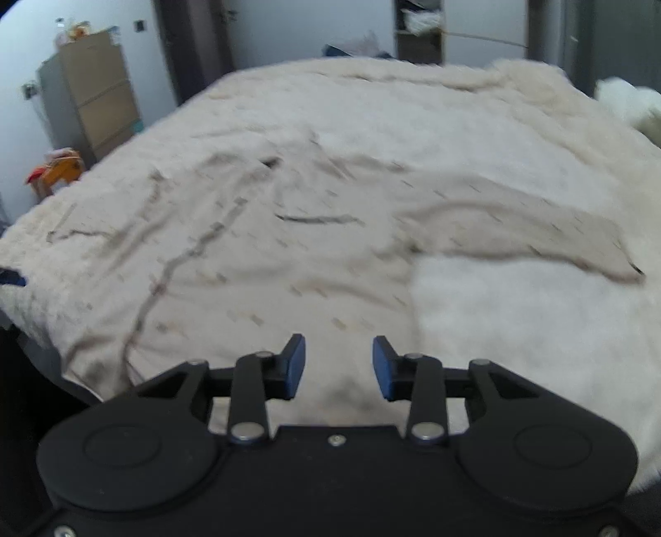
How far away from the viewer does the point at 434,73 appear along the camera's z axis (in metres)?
1.088

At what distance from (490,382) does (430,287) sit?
11.52 inches

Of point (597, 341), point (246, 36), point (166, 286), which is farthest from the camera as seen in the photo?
point (246, 36)

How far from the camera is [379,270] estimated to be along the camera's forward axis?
0.394 m

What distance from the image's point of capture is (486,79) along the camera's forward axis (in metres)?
1.012

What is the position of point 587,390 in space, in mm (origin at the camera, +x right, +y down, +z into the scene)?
(260, 124, 225)

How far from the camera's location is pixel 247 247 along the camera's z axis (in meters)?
0.442

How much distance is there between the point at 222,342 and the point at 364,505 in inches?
12.47

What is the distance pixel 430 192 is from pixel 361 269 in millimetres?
203

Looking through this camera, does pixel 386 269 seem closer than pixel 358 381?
No

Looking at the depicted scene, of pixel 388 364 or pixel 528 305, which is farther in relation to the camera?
pixel 528 305

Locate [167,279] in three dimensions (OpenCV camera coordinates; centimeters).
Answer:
(-26.0, 1.1, 41.2)

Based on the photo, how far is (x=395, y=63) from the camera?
1213 millimetres

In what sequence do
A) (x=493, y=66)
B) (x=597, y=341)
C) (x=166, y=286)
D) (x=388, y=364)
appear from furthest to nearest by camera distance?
(x=493, y=66)
(x=166, y=286)
(x=597, y=341)
(x=388, y=364)

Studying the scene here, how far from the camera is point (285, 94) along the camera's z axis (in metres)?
1.041

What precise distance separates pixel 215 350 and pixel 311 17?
2.951 meters

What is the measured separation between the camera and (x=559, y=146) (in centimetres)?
57.9

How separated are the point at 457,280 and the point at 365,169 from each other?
299 mm

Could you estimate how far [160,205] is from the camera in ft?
1.896

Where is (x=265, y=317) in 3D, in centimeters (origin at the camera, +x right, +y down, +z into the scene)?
(-8.7, 5.2, 34.8)

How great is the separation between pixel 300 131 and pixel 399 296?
1.891ft

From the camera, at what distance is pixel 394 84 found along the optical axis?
1019mm

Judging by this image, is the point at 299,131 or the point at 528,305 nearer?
the point at 528,305
